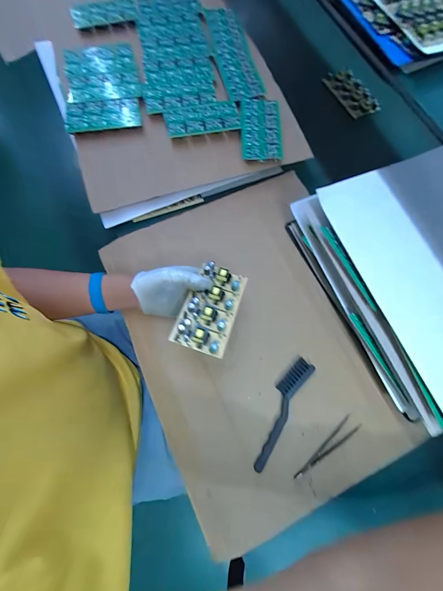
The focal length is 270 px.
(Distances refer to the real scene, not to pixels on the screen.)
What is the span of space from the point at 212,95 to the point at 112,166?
0.805 ft

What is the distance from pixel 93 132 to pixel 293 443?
0.641 m

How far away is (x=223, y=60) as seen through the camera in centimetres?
58.0

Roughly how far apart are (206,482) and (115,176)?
0.579 meters

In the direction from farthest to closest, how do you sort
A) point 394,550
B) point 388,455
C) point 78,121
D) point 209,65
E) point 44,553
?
1. point 209,65
2. point 78,121
3. point 388,455
4. point 394,550
5. point 44,553

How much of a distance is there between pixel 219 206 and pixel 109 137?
246mm

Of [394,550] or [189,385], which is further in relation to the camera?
[189,385]

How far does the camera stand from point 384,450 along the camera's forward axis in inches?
15.62

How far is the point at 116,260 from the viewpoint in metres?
0.487

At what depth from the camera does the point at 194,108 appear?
0.526 meters

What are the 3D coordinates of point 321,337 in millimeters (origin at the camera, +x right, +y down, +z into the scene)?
(168, 70, 452)

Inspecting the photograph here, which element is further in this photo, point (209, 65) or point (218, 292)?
point (209, 65)

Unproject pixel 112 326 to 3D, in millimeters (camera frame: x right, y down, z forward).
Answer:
(-237, 66, 584)

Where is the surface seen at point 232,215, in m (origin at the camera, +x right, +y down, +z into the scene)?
(0.022, -0.158, 0.530)

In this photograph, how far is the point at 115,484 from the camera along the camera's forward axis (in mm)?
291

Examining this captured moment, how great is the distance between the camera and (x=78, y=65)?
0.535m

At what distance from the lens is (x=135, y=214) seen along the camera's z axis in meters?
0.488

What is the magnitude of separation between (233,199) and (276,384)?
34.8 cm

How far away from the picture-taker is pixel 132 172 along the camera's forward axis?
1.819ft

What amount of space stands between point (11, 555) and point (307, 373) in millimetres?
364

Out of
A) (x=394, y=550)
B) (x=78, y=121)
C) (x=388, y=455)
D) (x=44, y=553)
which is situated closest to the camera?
(x=44, y=553)

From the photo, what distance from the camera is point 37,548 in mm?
173
